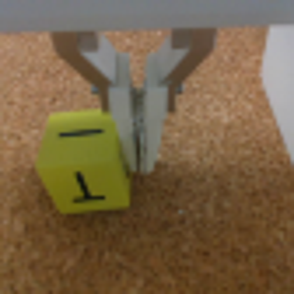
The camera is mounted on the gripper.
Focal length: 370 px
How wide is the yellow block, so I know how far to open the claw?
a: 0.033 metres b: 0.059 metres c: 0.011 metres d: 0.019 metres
a

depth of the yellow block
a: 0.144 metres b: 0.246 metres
a

